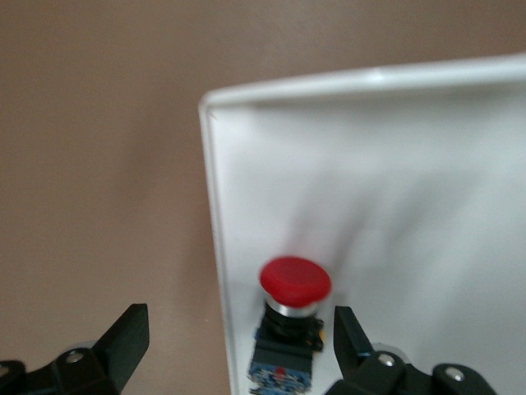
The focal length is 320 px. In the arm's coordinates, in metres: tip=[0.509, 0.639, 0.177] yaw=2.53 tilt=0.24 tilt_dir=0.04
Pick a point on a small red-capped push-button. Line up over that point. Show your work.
Small red-capped push-button: at (293, 306)
Going straight down, the gripper lands at: (259, 277)
Offset right in the image ≈ 0.024 m
Offset up in the image ≈ -0.004 m
Image right, in the arm's axes = (cos(yaw), sin(yaw)) = (cos(2.53), sin(2.53)) = (-0.819, 0.574)
Image up, in the arm's axes = (-sin(yaw), cos(yaw)) = (-0.574, -0.819)
Move = offset right × image right + offset up × image up = 0.024 × (-0.819, 0.574) + (-0.004) × (-0.574, -0.819) = (-0.017, 0.017) m
New position = tip + move = (0.509, 0.639) + (-0.017, 0.017) = (0.492, 0.656) m
Distance to move = √((-0.017)² + 0.017²) = 0.024 m
Already lined up (within 0.02 m)? 0.024 ≥ 0.02, so no
